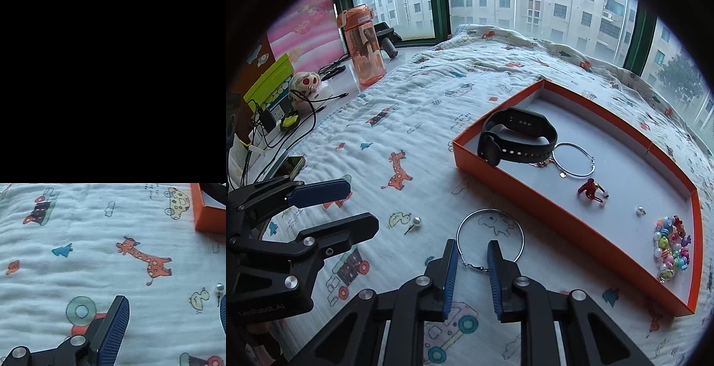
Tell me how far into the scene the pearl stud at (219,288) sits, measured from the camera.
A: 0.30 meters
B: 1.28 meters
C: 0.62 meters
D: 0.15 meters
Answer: D
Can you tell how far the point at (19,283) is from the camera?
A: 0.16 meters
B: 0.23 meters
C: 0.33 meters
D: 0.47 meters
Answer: A
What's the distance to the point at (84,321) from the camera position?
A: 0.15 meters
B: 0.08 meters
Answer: A
